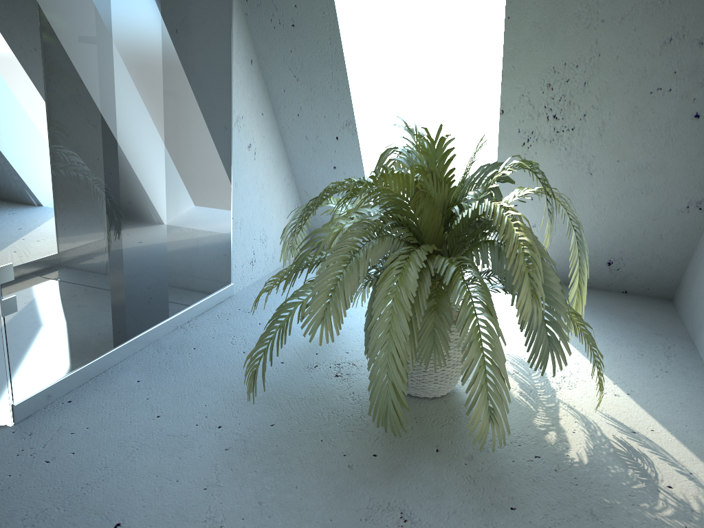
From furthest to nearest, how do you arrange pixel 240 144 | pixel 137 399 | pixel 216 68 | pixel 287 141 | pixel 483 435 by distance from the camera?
pixel 287 141 → pixel 240 144 → pixel 216 68 → pixel 137 399 → pixel 483 435

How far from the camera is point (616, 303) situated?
308cm

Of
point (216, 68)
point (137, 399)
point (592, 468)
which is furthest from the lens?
point (216, 68)

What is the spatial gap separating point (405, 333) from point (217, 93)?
1.43 meters

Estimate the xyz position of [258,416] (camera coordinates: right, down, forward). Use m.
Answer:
(-0.28, 0.46, 1.85)

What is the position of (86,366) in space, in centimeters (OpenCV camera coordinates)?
(-86, 33, 197)

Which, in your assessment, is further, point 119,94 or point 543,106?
point 543,106

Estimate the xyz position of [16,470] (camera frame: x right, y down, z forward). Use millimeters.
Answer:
(-844, 520, 1535)

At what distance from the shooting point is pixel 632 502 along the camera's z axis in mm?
1560

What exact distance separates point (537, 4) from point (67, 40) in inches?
61.6

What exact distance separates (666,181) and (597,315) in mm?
684

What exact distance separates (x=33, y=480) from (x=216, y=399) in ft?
1.87

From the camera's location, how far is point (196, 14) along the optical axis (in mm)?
2268

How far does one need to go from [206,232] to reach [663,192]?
1.98 m

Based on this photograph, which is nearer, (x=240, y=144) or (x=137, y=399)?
(x=137, y=399)

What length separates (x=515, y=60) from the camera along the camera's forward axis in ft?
7.80

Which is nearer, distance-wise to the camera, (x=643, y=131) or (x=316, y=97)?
(x=643, y=131)

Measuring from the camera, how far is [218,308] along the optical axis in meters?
2.68

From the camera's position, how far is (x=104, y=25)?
1834 mm

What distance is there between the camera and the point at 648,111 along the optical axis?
2.38m

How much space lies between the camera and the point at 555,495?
61.9 inches

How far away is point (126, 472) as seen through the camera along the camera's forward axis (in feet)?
5.10

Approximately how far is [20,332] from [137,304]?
19.9 inches
